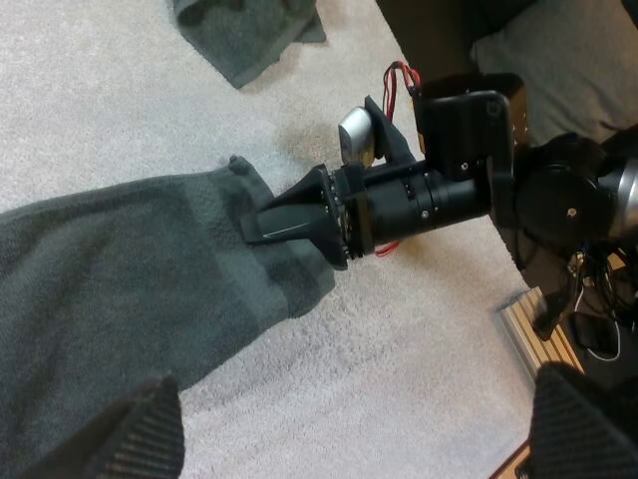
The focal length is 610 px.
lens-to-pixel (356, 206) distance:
41.4 cm
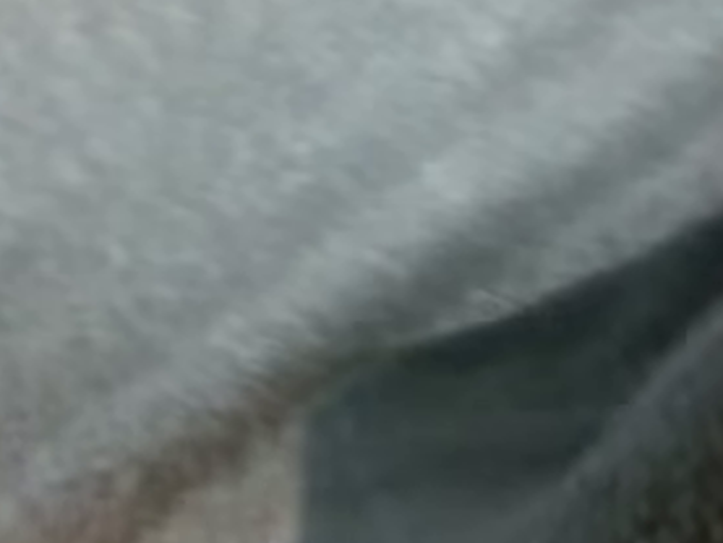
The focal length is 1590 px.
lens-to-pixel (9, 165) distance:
35.8 cm
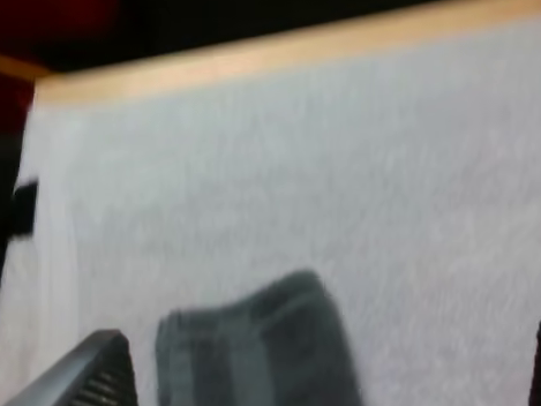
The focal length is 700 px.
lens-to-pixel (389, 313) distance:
54.8 cm
